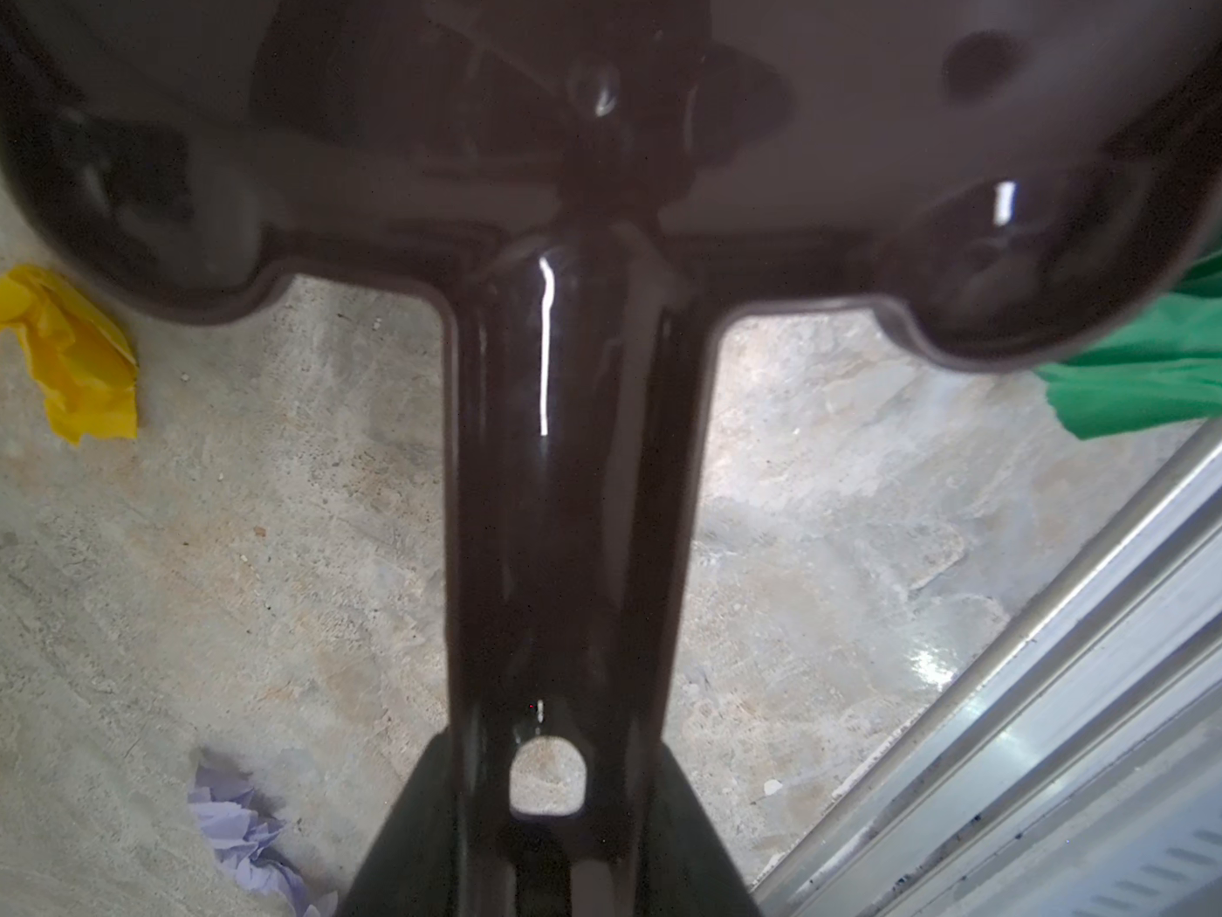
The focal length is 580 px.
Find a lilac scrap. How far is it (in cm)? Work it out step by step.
Pixel: (236, 827)
Edges: (227, 871), (283, 827)
Apparent span = √((283 - 227)² + (871 - 827)²) = 71 px
Real span ≈ 2.6 cm
Distance = focal length · real span / apparent span = 580 · 2.6 / 71 = 21.2 cm
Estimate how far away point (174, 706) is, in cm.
21.3
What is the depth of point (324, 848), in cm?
25.1
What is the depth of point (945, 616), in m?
0.168
